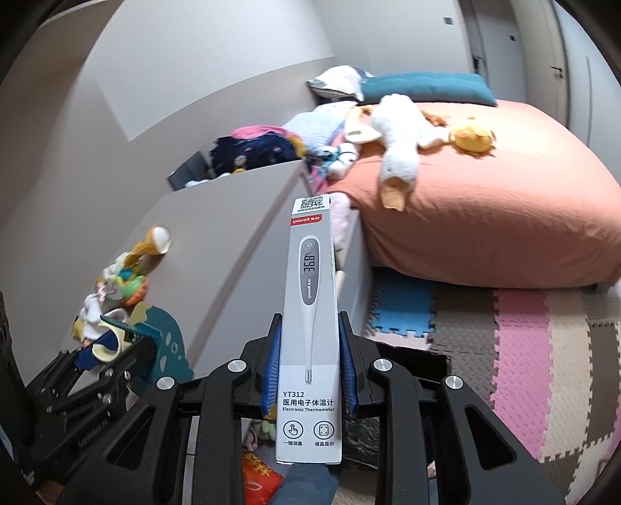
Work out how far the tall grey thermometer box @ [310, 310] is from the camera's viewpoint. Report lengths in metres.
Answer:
0.109 m.
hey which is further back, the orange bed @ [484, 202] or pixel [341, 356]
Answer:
The orange bed @ [484, 202].
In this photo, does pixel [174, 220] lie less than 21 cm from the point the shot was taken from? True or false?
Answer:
False.
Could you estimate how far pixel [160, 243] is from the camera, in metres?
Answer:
0.342 m.
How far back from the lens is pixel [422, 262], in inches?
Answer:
33.1 in.
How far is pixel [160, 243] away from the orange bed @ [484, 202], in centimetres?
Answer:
87.5 cm.
